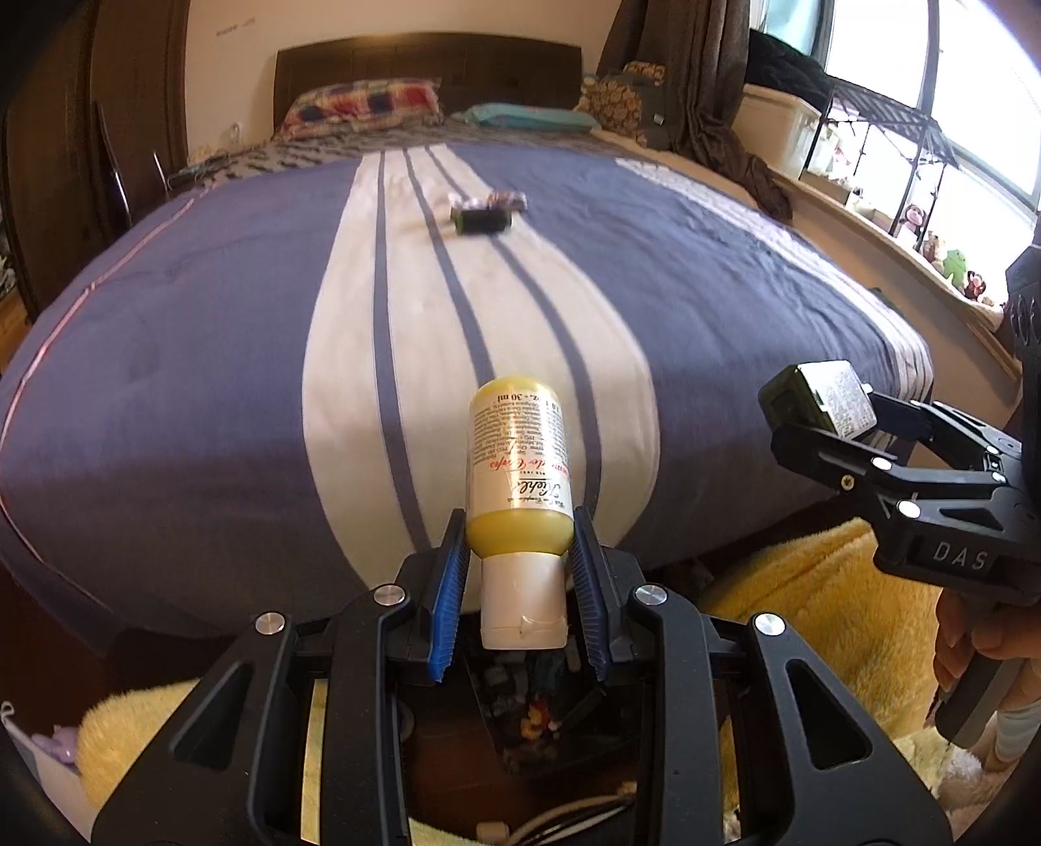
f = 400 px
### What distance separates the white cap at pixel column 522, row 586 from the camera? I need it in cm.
Close to 9.4 cm.

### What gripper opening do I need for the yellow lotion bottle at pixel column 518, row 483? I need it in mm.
My estimate is 28 mm.

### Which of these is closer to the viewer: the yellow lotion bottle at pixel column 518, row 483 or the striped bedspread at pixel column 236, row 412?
That would be the yellow lotion bottle.

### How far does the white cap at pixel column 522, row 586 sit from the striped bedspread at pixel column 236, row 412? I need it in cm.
Somewhere around 18.6 cm.

